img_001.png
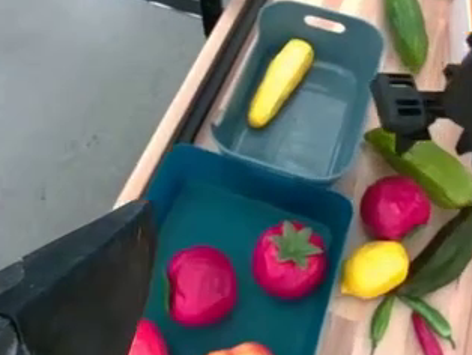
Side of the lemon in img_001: right.
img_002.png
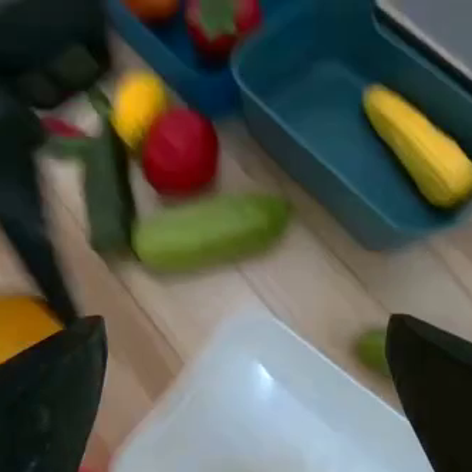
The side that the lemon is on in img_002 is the left.
